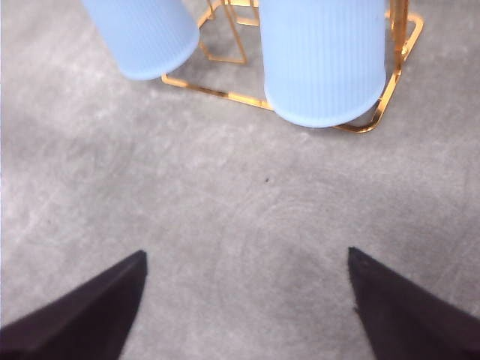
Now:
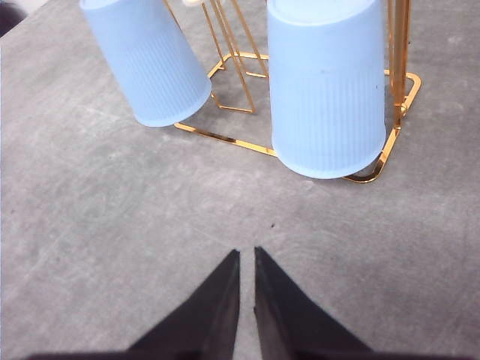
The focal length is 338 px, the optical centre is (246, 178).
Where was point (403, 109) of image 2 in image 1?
[403, 53]
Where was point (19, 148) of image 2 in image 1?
[3, 111]
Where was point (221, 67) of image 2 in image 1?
[210, 17]
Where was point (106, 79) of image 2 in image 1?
[89, 35]
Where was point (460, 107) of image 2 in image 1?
[465, 50]
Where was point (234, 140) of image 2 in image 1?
[225, 94]
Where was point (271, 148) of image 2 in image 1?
[265, 101]
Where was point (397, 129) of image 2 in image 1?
[397, 75]
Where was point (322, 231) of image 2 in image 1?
[317, 183]
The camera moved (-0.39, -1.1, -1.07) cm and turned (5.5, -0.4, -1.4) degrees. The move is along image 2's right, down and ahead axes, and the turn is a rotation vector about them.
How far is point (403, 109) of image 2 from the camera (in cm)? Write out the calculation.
In image 1: (403, 53)
Lens distortion: small
Corrected for the turn = (403, 53) rotated by (-5.5, 0.4, 1.4) degrees = (404, 92)
Disparity in y = 92 - 109 = -17 px
Pixels from centre = 92 - 178 = -86 px
Depth = (focal length * move down - pixels from centre * move ahead) / disparity = (338 * (-1.1) - (-86) * (-1.07)) / (-17) = (-371.8 - 92.02) / (-17) = -463.82 / (-17) = 27.3 cm
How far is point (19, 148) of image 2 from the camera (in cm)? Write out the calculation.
In image 1: (3, 111)
Lens distortion: small
Corrected for the turn = (3, 111) rotated by (-5.5, 0.4, 1.4) degrees = (11, 139)
Disparity in y = 139 - 148 = -9 px, too small to triangulate
Depth: about 45.1 cm
